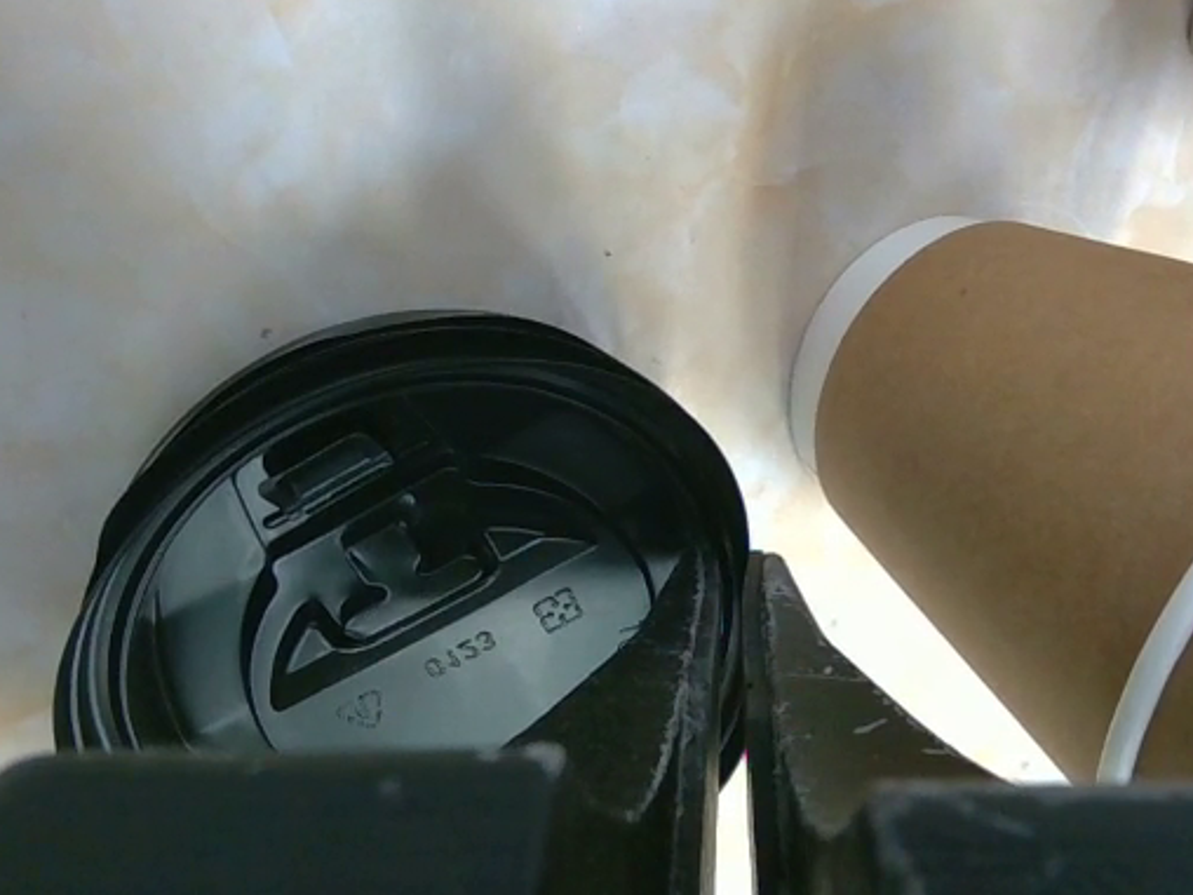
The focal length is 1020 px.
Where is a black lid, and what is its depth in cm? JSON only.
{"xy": [402, 532], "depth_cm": 13.4}
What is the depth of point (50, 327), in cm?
12.4
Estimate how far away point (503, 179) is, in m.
0.145
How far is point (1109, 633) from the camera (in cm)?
11.9
